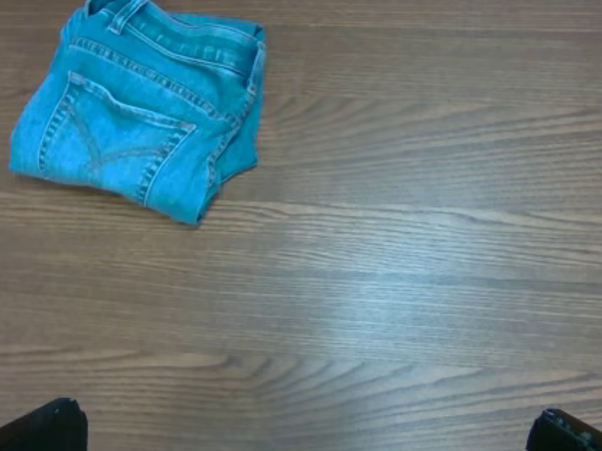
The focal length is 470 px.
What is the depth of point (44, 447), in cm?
8.1
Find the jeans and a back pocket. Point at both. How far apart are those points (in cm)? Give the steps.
Jeans: pixel (137, 128), depth ≈ 46.1 cm
Back pocket: pixel (111, 141), depth ≈ 45.6 cm
Difference in the image plane ≈ 2.8 cm
Depth difference = 46.1 − 45.6 = 0.5 cm
Distance = √(difference in the image plane² + depth difference²) = √(2.8² + 0.5²) = 2.8 cm
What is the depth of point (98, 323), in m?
0.48
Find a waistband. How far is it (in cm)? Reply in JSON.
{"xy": [208, 43], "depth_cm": 45.4}
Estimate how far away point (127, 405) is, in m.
0.46
